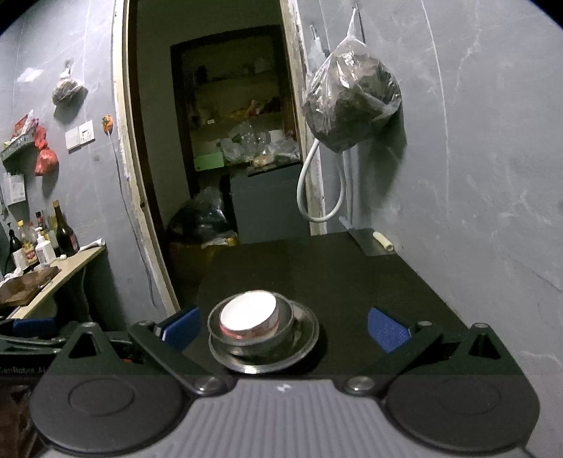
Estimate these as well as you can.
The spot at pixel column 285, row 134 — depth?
2.101 meters
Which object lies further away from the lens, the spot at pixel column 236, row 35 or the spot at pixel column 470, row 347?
the spot at pixel column 236, row 35
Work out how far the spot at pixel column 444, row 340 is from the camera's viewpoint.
0.076 meters
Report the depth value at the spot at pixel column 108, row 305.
1.105 meters
